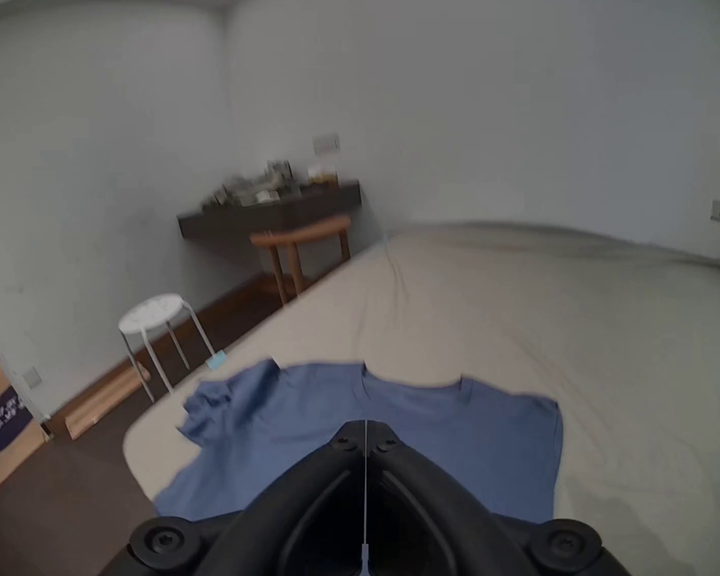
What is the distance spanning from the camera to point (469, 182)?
1.285 metres

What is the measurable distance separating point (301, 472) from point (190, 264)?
1.938 metres

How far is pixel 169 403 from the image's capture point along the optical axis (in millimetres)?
453

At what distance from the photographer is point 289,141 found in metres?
1.646

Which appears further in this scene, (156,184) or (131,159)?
(156,184)

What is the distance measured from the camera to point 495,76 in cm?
99.8

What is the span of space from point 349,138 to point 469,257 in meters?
0.995

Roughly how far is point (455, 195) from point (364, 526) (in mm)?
1458

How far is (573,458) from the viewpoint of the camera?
0.264 m

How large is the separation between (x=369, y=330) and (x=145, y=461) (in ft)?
1.653

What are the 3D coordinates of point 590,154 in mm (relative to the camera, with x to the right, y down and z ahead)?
(1018, -607, 935)

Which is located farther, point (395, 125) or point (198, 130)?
point (198, 130)

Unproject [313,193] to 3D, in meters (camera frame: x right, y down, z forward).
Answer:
(-0.208, -0.424, 1.246)

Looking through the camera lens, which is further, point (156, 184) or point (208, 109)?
point (208, 109)

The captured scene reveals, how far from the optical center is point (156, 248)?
1.449 metres

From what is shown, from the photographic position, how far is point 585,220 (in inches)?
41.97

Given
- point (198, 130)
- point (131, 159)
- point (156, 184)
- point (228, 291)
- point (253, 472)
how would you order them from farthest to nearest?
1. point (228, 291)
2. point (198, 130)
3. point (156, 184)
4. point (131, 159)
5. point (253, 472)

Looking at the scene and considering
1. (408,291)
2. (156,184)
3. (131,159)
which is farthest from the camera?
(156,184)

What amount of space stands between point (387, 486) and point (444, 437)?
32.8 cm

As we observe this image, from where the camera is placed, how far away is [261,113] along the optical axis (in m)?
1.639

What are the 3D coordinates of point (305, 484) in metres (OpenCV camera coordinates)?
(-0.015, 0.051, 0.064)

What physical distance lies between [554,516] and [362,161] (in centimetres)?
161.6

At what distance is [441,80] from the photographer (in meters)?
1.121
